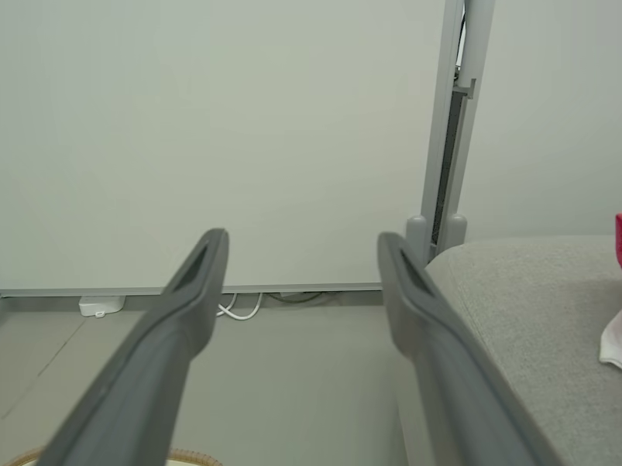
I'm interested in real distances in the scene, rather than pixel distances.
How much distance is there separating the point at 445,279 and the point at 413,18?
0.43 m

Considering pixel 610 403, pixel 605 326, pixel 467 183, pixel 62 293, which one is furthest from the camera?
pixel 62 293

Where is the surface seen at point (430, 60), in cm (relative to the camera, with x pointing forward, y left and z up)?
(63.4, -20.3, 29.4)

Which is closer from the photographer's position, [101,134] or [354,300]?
[101,134]

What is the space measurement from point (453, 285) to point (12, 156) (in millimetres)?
813

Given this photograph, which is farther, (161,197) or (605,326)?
(161,197)

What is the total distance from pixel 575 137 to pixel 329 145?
18.15 inches

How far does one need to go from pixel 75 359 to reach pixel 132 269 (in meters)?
0.21

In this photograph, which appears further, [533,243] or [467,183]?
[467,183]

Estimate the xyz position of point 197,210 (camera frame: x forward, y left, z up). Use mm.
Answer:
(765, 231, 45)

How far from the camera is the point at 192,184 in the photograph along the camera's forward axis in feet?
2.42

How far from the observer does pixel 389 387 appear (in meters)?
0.71

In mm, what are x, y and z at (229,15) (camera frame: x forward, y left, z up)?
(596, 132, 353)

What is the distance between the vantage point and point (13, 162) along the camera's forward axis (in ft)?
2.33

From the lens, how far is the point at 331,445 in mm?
613

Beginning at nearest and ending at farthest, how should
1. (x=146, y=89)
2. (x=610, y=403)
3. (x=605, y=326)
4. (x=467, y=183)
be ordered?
(x=610, y=403) → (x=605, y=326) → (x=146, y=89) → (x=467, y=183)

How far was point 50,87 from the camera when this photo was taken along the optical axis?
64.5cm

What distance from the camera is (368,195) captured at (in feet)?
2.47

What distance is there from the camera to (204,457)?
436 millimetres

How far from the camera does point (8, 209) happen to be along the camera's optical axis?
758 millimetres

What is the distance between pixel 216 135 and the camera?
0.69m

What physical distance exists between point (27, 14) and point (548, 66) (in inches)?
34.66

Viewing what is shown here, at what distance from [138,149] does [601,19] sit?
0.83m
